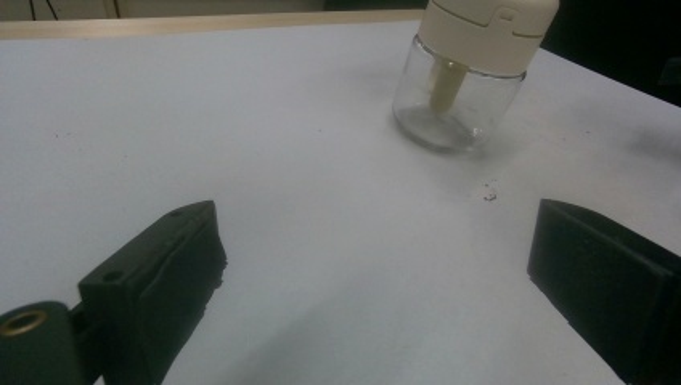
How far off is the spot at (301, 268) from whoever took this picture?
Answer:
~17.3 centimeters
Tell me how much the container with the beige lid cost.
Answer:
I can't tell its price from a photo.
How much further from the lens than the spot at (260, 255) is the jar seen at (461, 89)?
Answer:
~6.2 centimeters
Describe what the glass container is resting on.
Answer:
The glass container is resting on a white tabletop.
Let me know how far beyond the spot at (439, 308) the spot at (249, 140) sits along the viewing direction.
Answer:
~6.7 centimeters
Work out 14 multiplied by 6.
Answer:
14 multiplied by 6 is 84.
Tell me how far it is between the jar seen at (461, 89) and the spot at (439, 308).
Answer:
~14.7 centimeters
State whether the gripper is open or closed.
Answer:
It is open.
